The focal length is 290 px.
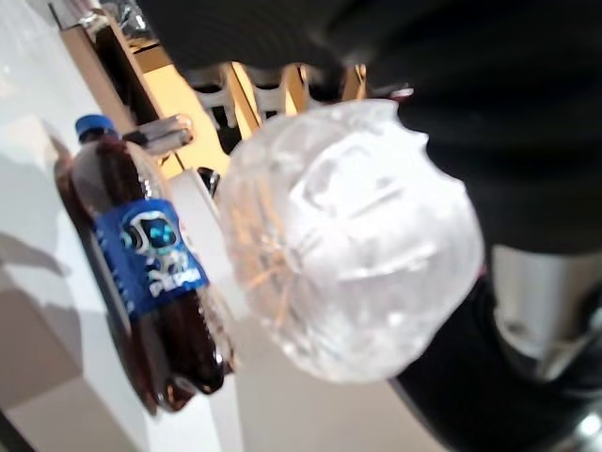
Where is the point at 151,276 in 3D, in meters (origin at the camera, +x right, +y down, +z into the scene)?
(-0.110, 0.024, 0.210)

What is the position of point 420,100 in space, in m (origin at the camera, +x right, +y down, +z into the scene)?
(0.023, -0.029, 0.061)

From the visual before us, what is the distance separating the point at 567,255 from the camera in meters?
0.075

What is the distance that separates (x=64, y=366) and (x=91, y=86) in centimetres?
50.4

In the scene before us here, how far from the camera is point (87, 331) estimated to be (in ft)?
0.564

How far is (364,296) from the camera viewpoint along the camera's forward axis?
0.284ft

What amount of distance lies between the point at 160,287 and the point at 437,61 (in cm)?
21.2

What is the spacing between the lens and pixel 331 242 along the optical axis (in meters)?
0.094

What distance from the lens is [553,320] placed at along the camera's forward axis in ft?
0.300

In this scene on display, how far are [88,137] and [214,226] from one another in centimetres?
17.5

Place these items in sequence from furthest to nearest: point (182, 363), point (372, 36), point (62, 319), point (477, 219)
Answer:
point (182, 363) > point (62, 319) > point (477, 219) > point (372, 36)

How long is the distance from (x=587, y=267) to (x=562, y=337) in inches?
1.29

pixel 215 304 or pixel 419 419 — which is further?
pixel 215 304

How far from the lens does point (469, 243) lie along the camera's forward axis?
99mm

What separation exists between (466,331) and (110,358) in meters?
0.200

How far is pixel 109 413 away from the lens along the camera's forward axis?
159 mm

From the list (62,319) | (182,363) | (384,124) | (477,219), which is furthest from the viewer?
(182,363)

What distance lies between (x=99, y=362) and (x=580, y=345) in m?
0.226

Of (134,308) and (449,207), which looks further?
(134,308)

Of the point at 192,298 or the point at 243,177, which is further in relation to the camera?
the point at 192,298

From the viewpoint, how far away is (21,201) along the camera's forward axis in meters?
0.172

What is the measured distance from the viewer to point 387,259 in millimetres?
88

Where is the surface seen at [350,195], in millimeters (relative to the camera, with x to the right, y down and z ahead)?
(15, -16, 100)
